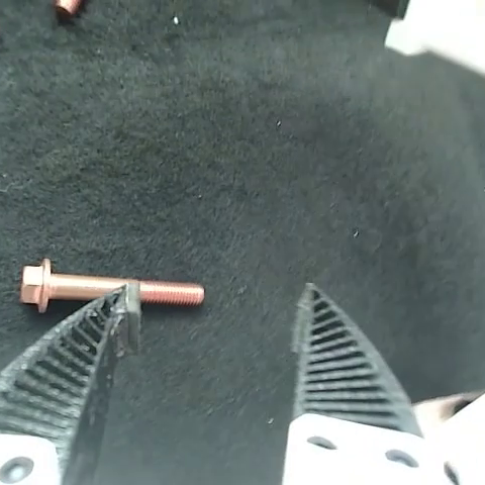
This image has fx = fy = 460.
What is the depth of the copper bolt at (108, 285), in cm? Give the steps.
Physical size ≈ 7.4 cm
Edge pixels: (21, 285), (199, 285)
Size in pixels = 199 - 21 = 178 px
Distance = focal length × physical size / size in pixels = 460 × 7.4 / 178 = 19.1 cm
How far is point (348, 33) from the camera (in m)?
0.260
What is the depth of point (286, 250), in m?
0.222
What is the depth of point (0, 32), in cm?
19.4
